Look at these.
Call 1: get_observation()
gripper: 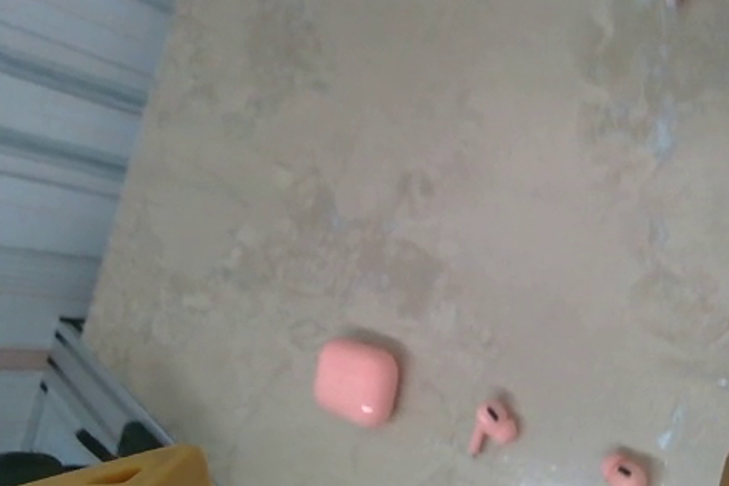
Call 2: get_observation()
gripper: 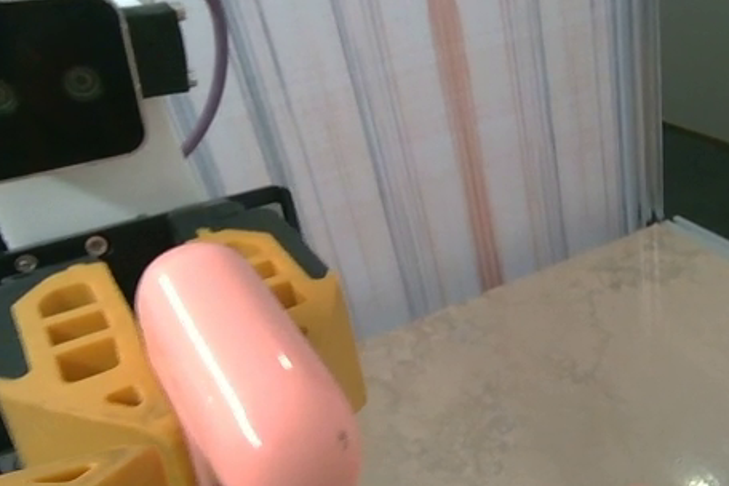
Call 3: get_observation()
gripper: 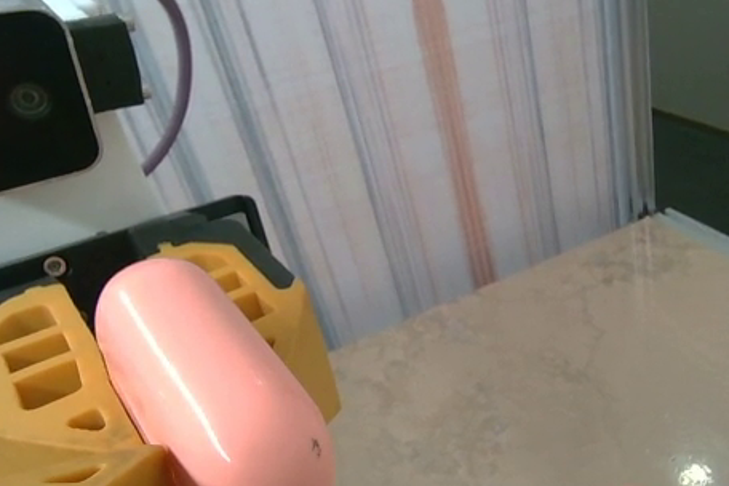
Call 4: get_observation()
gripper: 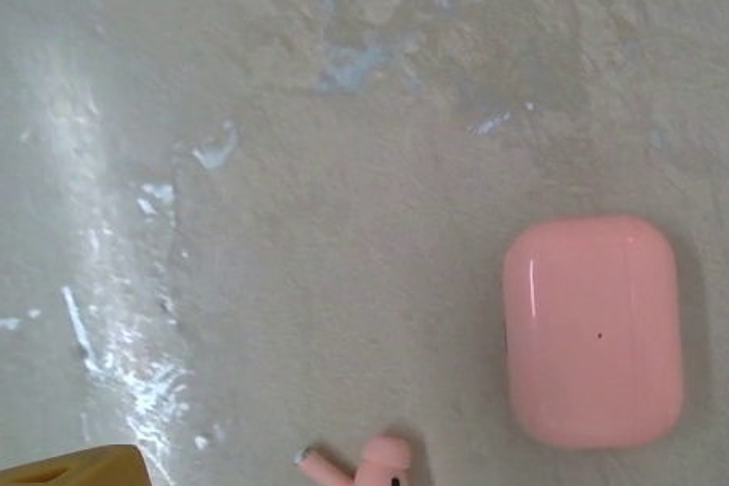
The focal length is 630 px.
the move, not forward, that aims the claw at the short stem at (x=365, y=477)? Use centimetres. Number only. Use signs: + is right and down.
[-2.6, 5.5]
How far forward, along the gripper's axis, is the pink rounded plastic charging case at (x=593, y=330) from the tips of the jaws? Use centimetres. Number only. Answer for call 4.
6.2
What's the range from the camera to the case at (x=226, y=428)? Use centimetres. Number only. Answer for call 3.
8.9
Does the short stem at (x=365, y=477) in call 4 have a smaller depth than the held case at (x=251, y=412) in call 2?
No
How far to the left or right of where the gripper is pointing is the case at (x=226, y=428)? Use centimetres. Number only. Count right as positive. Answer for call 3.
-3.4
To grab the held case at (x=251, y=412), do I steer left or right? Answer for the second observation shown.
left
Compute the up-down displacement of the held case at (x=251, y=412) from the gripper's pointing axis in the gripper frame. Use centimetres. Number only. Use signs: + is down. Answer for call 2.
-1.0
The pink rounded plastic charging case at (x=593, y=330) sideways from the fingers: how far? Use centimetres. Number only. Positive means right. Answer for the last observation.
3.2
